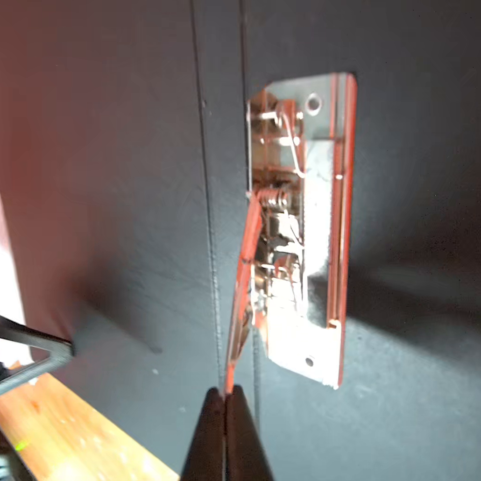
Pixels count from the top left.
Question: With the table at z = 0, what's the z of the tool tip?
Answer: The drop is 1.7 inches.

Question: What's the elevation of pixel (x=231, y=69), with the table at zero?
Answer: It's 0.0 inches up.

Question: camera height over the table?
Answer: It's 4.2 inches up.

